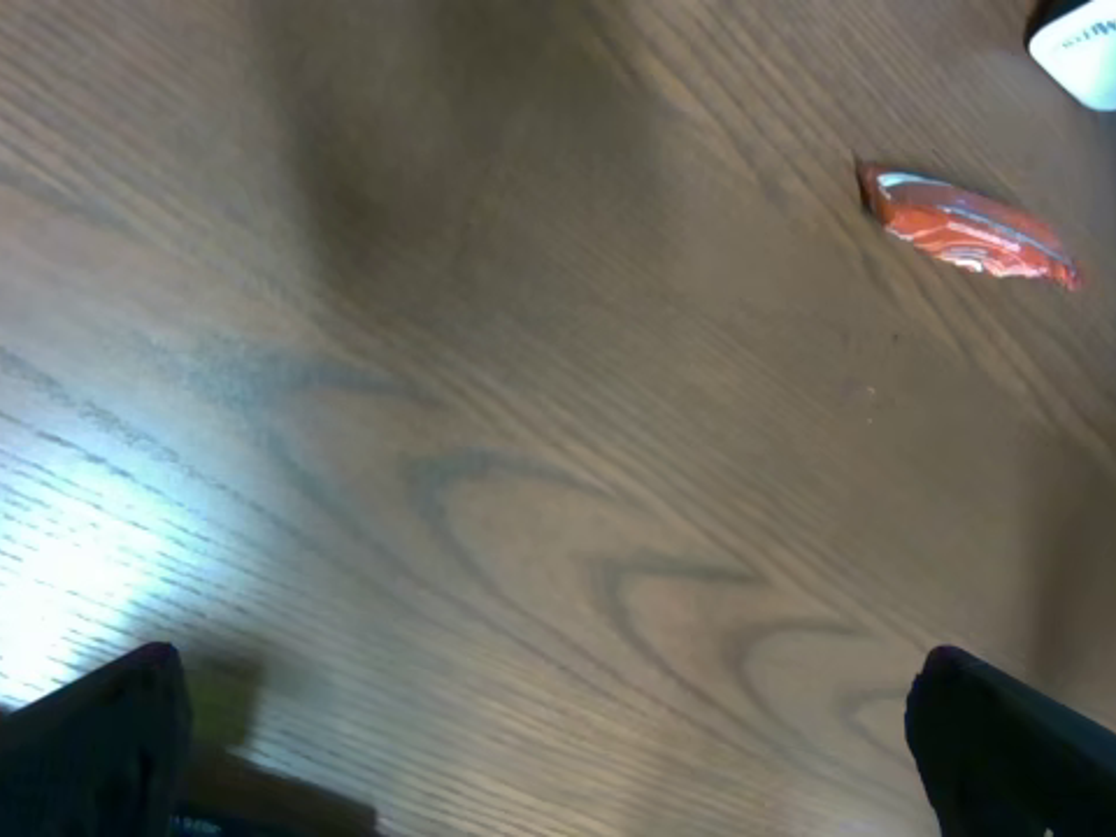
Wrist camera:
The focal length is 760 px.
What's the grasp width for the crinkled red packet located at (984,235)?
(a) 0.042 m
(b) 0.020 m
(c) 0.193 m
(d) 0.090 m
(a)
